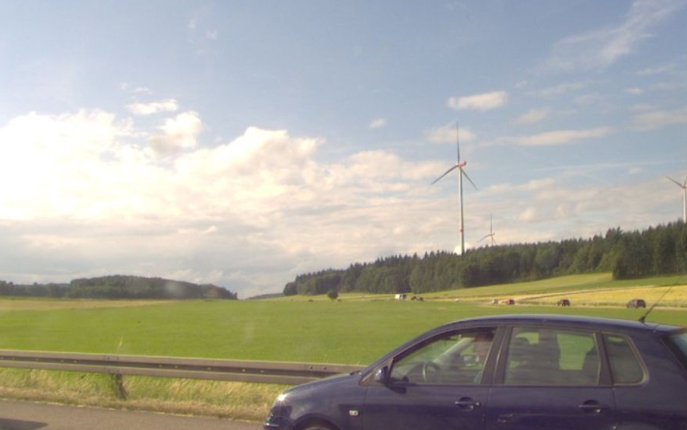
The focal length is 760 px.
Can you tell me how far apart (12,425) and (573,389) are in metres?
7.30

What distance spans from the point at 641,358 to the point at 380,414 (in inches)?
80.4

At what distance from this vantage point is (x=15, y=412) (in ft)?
35.9

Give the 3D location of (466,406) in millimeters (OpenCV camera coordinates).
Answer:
(888, 1315, 5352)

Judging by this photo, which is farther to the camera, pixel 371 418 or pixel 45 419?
pixel 45 419

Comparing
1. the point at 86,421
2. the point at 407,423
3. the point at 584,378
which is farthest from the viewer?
the point at 86,421

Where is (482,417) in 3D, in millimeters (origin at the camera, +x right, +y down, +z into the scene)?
(1002, 1395, 5377)

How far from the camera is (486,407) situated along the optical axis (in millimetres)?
5327

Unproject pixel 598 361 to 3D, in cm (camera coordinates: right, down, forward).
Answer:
(198, 109, 581)

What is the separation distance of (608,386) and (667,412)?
0.78 meters

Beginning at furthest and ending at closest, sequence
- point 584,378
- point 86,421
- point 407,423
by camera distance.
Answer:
point 86,421 > point 584,378 > point 407,423

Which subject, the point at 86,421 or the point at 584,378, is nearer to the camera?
the point at 584,378

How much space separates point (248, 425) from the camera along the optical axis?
9.76 meters

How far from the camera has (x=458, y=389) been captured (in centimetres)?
555

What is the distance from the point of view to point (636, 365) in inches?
226

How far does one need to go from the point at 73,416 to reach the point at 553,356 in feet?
23.8

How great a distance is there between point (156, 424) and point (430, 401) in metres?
5.25

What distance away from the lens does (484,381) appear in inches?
223

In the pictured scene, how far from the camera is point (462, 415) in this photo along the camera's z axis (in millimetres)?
5371

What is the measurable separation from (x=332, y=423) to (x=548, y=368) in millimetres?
1842

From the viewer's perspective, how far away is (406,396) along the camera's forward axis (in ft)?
18.6

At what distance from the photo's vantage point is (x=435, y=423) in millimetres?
5546
